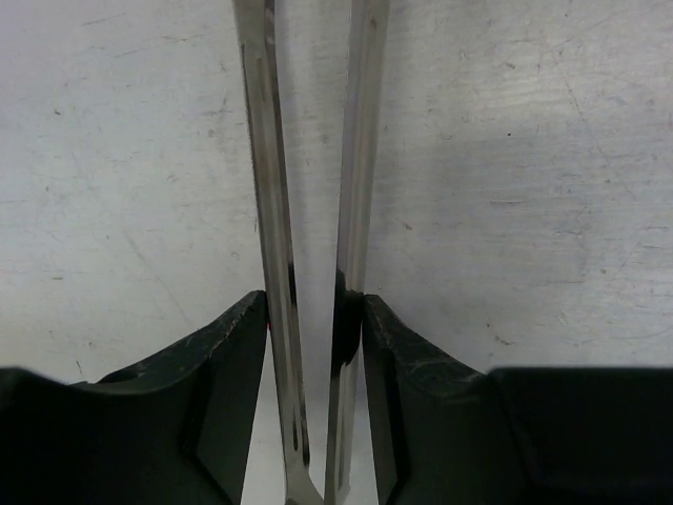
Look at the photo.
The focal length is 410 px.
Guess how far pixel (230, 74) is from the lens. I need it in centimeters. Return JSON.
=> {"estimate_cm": 17.2}
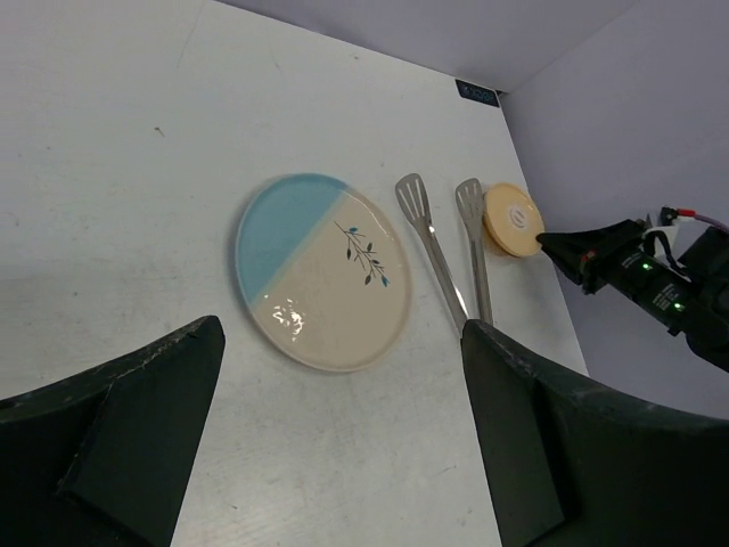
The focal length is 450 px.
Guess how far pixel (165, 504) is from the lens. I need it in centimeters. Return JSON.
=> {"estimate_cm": 10.8}
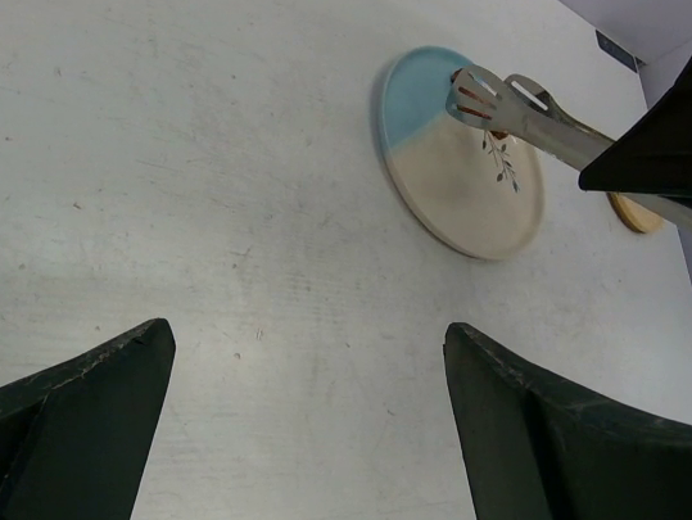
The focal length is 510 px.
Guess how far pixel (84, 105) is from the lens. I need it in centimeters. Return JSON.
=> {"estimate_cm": 28.5}
